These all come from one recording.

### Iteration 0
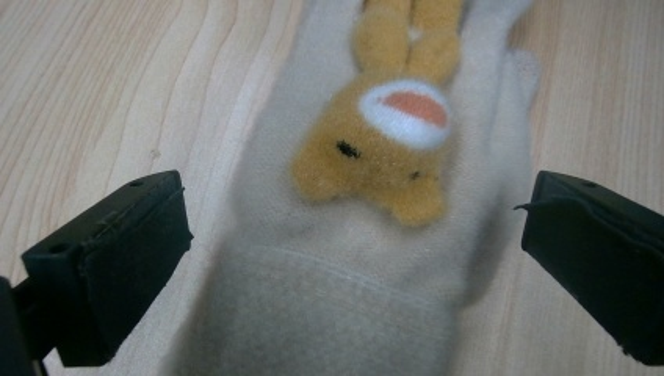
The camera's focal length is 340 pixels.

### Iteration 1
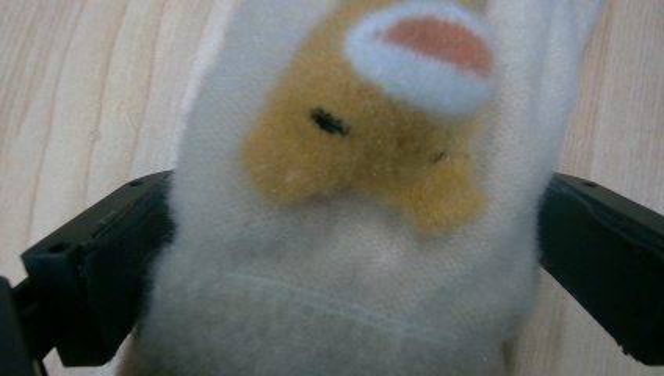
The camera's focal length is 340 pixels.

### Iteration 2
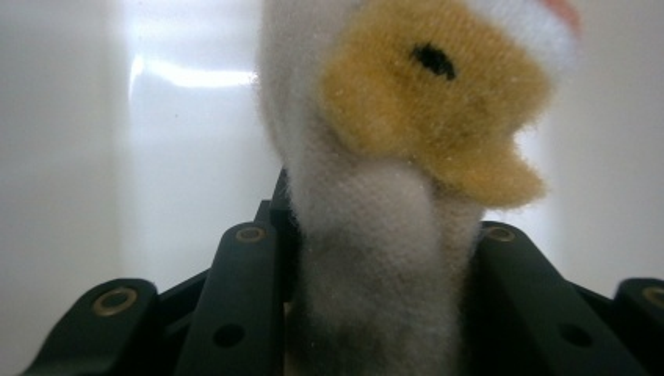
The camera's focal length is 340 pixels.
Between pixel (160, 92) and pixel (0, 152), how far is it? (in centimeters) 6.8 cm
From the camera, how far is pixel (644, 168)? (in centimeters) 17.0 cm
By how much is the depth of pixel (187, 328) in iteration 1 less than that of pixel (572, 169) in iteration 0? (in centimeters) 8.6 cm
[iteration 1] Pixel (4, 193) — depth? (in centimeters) 10.6 cm
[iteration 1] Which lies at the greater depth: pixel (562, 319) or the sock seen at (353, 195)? Pixel (562, 319)
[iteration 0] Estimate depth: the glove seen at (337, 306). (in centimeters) 8.4 cm
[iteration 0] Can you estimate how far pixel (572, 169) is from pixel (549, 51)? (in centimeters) 5.8 cm
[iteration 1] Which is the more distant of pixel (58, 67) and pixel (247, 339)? Pixel (58, 67)
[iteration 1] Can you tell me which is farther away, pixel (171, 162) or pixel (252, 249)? Pixel (171, 162)
